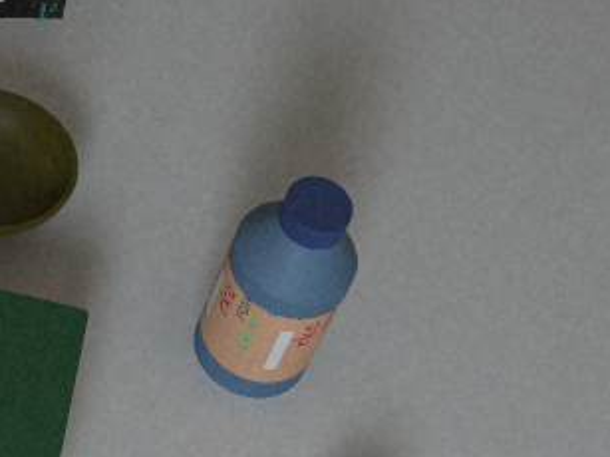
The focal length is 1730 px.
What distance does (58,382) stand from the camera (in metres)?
0.751

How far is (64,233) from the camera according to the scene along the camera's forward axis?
2.780ft

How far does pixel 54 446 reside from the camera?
73.3 cm

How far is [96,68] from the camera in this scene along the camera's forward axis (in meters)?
0.915

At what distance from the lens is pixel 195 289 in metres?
0.850
